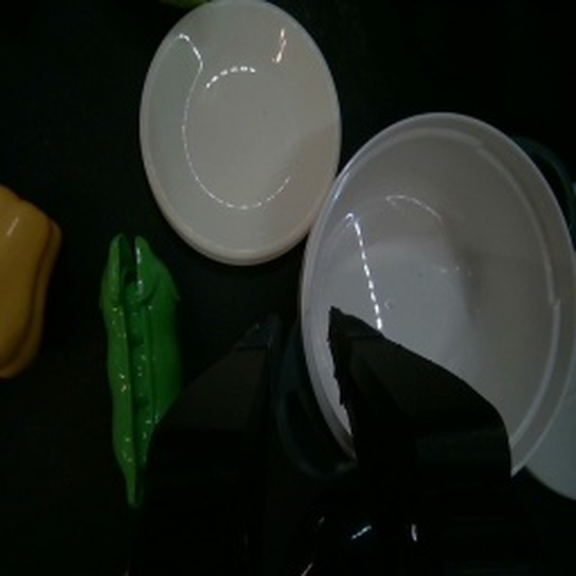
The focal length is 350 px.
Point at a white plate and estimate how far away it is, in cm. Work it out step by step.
Location: (241, 113)
Edges: (140, 131), (338, 131)
Apparent size = 338 - 140 = 198 px
Real size ≈ 9.6 cm
Depth = focal length * real size / apparent size = 350 * 9.6 / 198 = 17.0 cm
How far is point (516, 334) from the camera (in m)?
0.158
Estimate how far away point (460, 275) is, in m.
0.179
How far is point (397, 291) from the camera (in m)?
0.180
